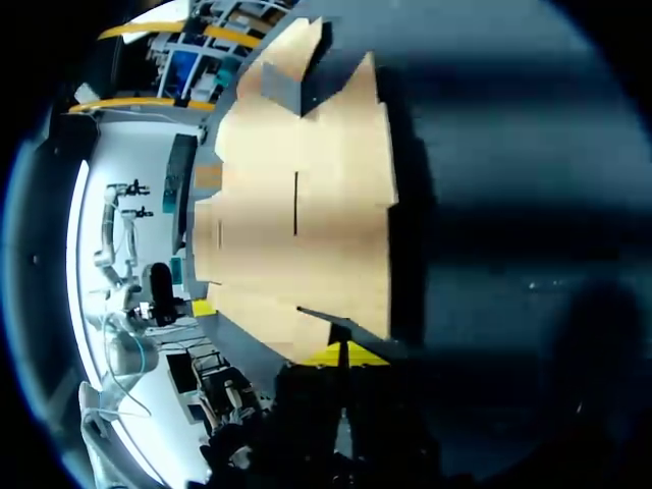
Question: Need depth of the cardboard at x=307, y=214 from the camera. Report lengths in millimeters. A rough figure will do.
Answer: Approx. 120 millimetres.

Question: What's the z-distance of the surface at x=226, y=398 from the camera, in millimeters? A rough figure will do.
Answer: Approx. 1860 millimetres.

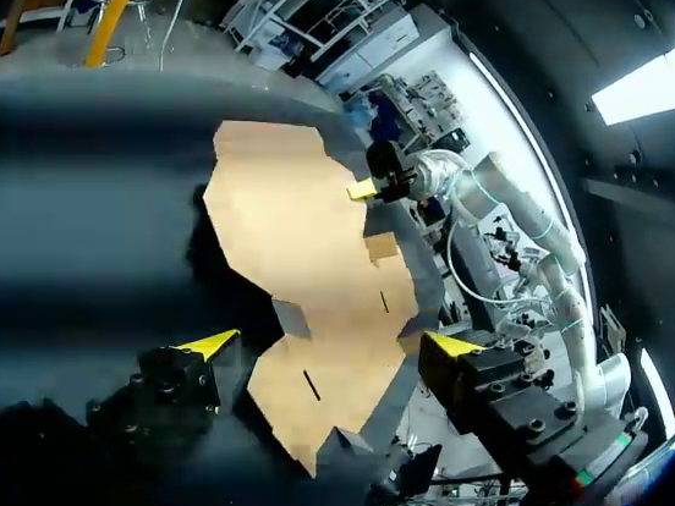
Question: Need depth of the surface at x=307, y=72 from the camera. Report lengths in millimeters. A rough figure will do.
Answer: Approx. 3245 millimetres.

Question: What's the z-distance of the surface at x=465, y=128 from the camera, in millimeters? A rough figure will do.
Answer: Approx. 3965 millimetres.

